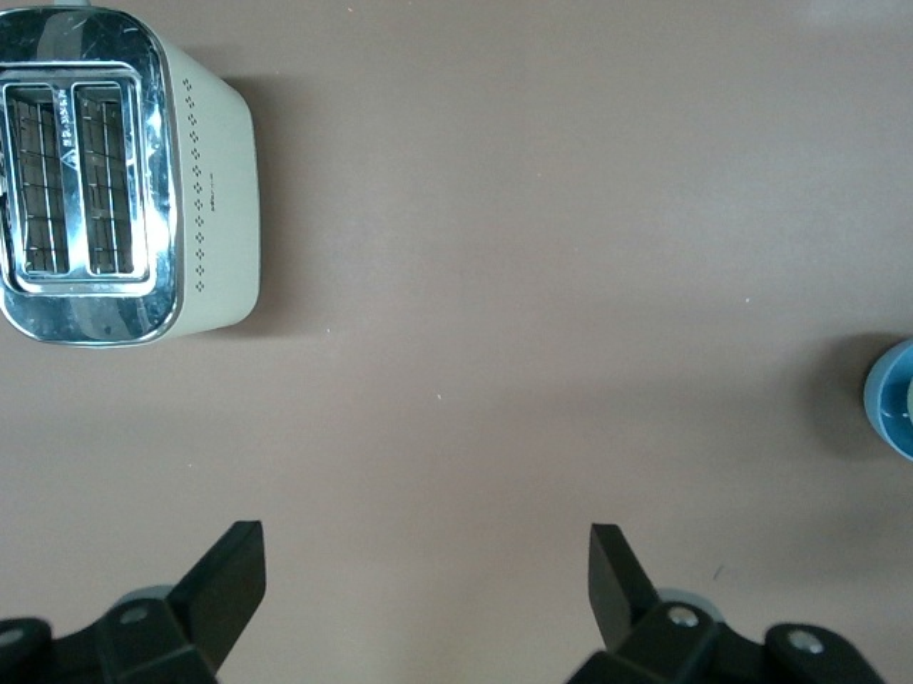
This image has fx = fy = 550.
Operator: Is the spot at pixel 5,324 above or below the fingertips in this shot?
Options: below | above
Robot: above
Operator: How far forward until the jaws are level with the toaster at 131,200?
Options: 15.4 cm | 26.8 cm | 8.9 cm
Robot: 26.8 cm
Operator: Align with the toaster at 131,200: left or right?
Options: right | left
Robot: left
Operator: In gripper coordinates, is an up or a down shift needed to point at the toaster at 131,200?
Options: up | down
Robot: up
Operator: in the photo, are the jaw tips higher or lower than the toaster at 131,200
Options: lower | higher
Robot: lower
